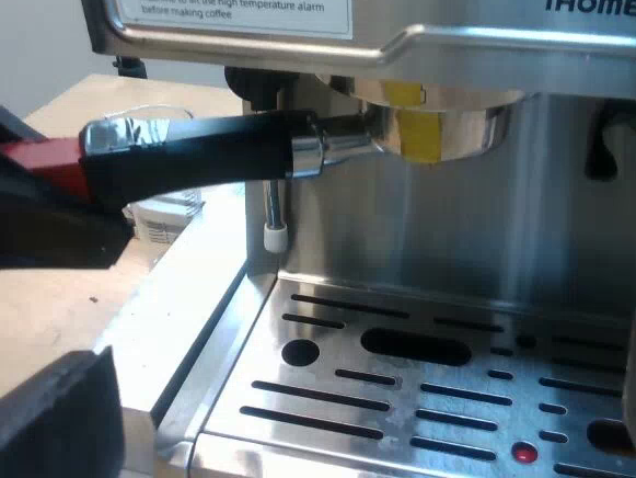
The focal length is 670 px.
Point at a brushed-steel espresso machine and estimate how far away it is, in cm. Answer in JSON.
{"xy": [424, 318], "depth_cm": 35.4}
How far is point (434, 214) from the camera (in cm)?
34.1
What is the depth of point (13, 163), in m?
0.23
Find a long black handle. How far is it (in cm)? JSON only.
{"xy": [135, 160], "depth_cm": 23.0}
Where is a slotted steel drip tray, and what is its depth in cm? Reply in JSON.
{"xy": [366, 379], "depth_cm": 32.0}
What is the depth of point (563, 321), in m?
0.35
